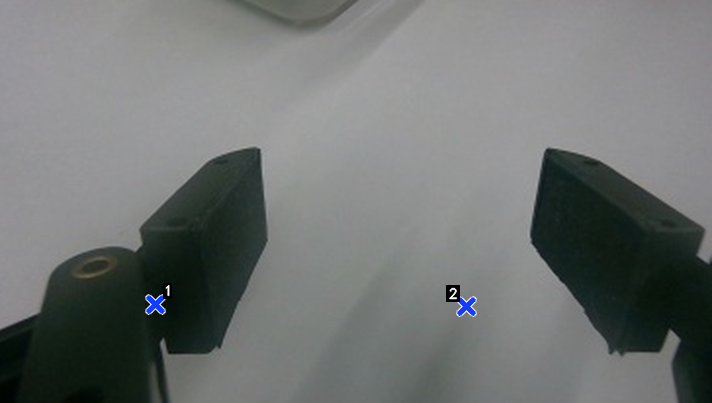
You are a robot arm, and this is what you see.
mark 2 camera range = 132 mm
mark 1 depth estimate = 77 mm
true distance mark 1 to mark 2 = 90 mm
